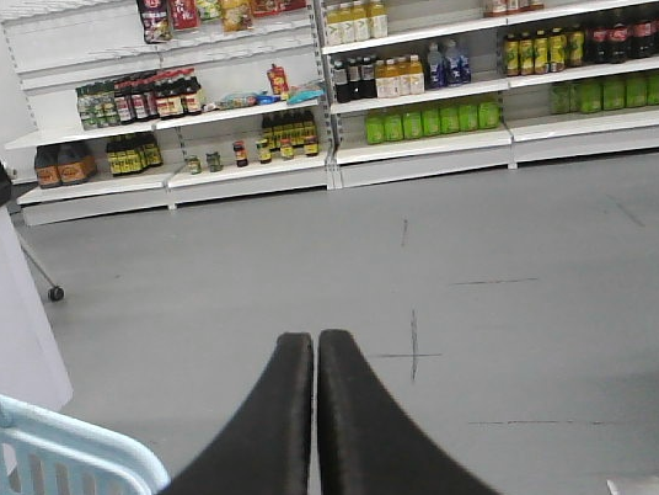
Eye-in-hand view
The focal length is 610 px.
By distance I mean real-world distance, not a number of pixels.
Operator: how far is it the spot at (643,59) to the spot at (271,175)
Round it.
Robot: 1.9 m
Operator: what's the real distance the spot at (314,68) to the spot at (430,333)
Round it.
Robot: 2.0 m
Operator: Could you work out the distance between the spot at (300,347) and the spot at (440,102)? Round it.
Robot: 3.2 m
